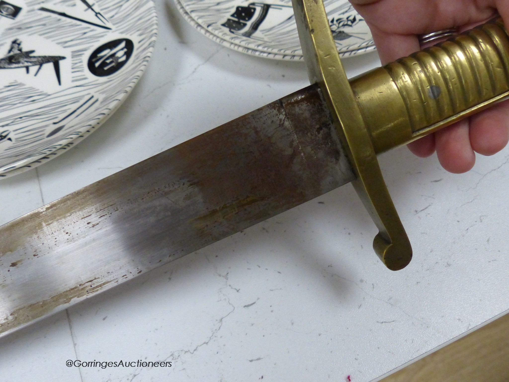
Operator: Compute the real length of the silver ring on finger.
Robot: 0.019 m
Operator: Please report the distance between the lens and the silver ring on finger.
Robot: 0.251 m
